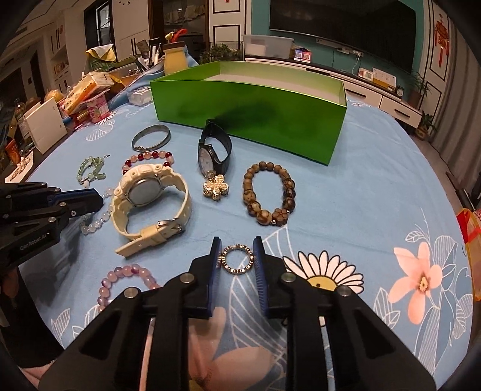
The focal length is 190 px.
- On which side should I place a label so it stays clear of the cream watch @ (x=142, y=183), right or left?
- Right.
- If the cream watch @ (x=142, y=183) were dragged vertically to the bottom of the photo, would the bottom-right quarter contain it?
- No.
